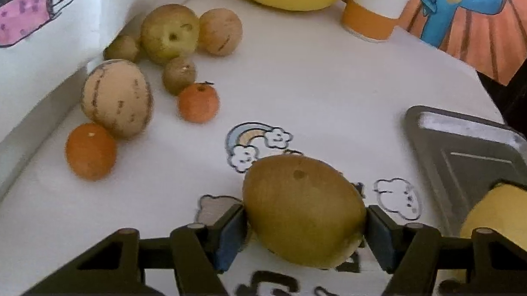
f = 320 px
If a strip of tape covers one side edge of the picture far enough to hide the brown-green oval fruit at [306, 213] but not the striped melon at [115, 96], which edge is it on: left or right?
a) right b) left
a)
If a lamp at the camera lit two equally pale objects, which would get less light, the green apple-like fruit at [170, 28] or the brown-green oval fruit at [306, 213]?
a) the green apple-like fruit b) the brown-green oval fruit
a)
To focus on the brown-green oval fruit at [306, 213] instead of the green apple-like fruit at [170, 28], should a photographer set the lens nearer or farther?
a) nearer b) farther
a)
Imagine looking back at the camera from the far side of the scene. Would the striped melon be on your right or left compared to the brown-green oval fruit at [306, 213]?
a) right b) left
a)
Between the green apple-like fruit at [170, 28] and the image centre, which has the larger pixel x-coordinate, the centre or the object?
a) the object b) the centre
b)
